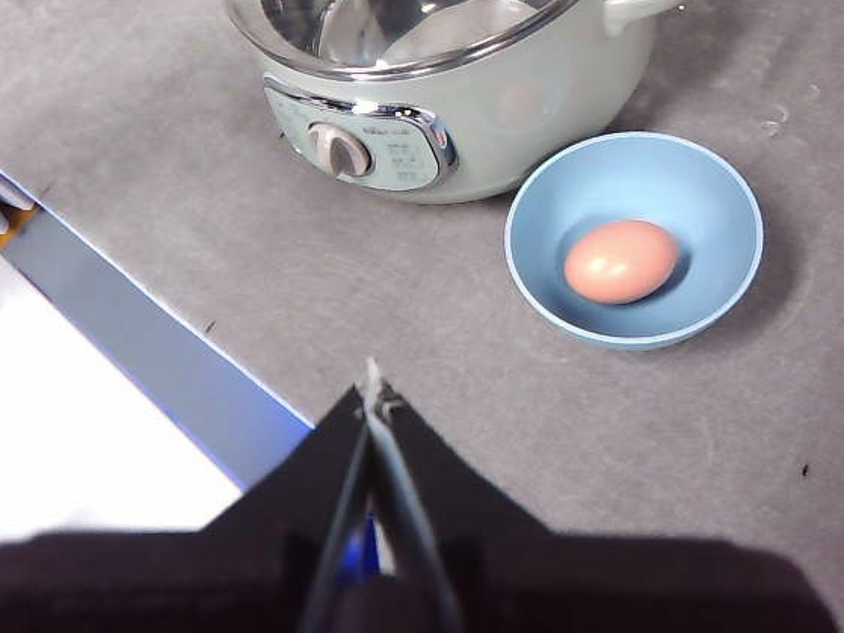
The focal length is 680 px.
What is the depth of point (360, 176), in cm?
39.5
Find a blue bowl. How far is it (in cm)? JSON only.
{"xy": [668, 180], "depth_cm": 37.4}
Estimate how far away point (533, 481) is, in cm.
35.7
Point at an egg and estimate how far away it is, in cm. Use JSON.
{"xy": [618, 263], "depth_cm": 35.5}
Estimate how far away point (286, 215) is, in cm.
48.5
